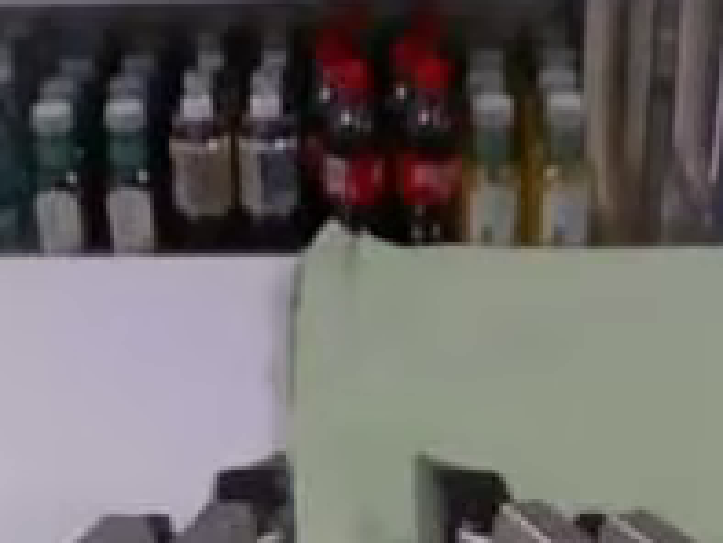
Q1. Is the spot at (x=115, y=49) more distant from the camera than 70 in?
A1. no

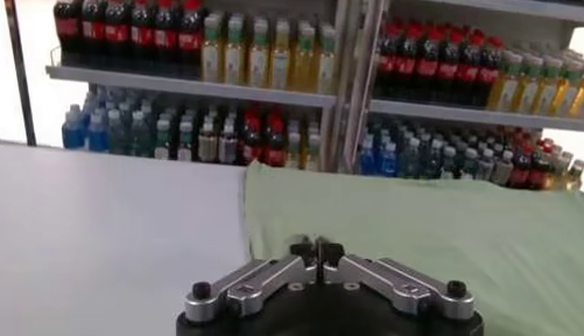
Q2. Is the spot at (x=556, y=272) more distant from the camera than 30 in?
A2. no

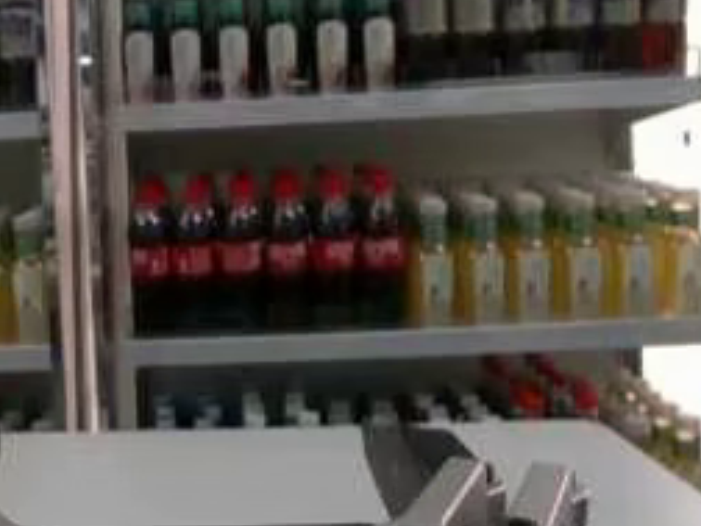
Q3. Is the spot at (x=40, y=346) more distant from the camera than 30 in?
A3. yes

